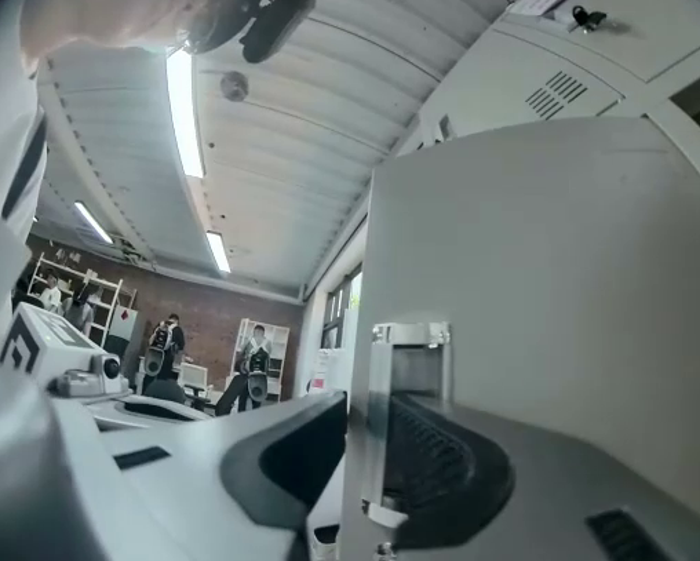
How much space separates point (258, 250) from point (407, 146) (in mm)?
2801

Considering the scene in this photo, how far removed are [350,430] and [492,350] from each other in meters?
0.093

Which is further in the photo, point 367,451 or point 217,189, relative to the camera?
point 217,189

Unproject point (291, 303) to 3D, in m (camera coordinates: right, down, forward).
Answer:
(-1.307, 0.515, 4.557)

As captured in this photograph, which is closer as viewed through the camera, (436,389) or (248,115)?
(436,389)

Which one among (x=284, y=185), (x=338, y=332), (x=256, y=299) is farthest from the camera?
(x=256, y=299)

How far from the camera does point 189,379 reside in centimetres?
242.5

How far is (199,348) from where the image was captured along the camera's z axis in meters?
3.659

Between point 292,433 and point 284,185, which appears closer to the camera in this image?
point 292,433

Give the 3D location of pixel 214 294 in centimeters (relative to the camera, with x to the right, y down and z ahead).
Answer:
(-292.3, 27.4, 411.0)

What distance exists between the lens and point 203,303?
3968 millimetres

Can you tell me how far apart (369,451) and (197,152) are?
6.734 feet

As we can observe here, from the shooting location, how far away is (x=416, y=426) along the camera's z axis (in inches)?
3.02

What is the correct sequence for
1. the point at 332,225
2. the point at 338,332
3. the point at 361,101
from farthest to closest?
the point at 338,332
the point at 332,225
the point at 361,101

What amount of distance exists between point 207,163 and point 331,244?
1.845m

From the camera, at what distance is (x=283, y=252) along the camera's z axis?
3.385 meters

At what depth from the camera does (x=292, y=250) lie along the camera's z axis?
3.294m

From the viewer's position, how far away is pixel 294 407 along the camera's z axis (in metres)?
0.085

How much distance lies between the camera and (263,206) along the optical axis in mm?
2412

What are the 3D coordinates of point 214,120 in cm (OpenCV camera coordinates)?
(-119.9, -137.5, 140.2)

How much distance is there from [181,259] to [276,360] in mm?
2975

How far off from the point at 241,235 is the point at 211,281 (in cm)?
180.9

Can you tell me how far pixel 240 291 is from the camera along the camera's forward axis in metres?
4.299
